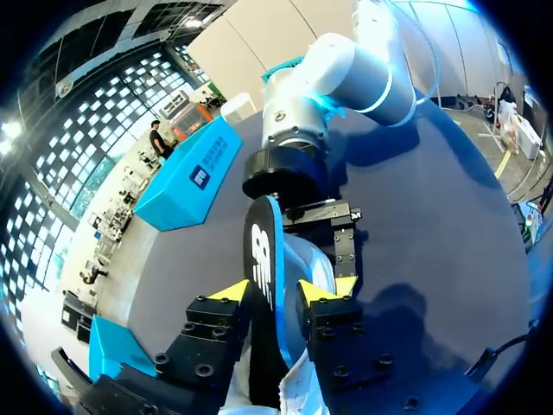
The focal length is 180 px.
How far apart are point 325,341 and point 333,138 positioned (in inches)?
15.75

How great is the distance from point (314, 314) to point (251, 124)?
2.694 ft

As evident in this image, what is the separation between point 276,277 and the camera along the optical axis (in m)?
0.095

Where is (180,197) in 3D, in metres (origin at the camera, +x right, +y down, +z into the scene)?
(-0.231, -0.035, 0.402)

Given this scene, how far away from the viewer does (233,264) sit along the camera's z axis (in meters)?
0.313

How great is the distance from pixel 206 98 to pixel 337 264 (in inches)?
281.82

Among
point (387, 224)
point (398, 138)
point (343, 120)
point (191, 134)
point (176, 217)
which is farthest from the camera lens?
point (191, 134)

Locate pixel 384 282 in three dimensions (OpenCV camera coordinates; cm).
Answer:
(12.6, 8.1, 17.1)

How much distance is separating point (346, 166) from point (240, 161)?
1.152 feet

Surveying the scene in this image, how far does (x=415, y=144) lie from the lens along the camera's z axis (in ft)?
0.800

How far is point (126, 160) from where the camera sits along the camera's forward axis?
18.305 ft

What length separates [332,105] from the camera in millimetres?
234

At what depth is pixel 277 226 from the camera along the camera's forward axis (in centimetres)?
10.5

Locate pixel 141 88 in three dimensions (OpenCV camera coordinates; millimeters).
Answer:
(-5772, -5323, 4884)

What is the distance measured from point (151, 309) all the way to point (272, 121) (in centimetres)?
53.3

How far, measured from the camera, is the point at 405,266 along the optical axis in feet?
0.544

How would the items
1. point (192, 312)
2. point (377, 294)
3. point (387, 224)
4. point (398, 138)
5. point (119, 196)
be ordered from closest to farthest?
1. point (192, 312)
2. point (377, 294)
3. point (387, 224)
4. point (398, 138)
5. point (119, 196)

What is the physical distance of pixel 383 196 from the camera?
0.234 meters

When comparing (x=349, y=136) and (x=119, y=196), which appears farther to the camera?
(x=119, y=196)

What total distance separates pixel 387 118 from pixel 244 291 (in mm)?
282

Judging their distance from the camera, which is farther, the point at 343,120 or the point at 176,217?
the point at 176,217

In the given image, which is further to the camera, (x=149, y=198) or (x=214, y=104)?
(x=214, y=104)

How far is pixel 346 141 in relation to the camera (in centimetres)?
34.7
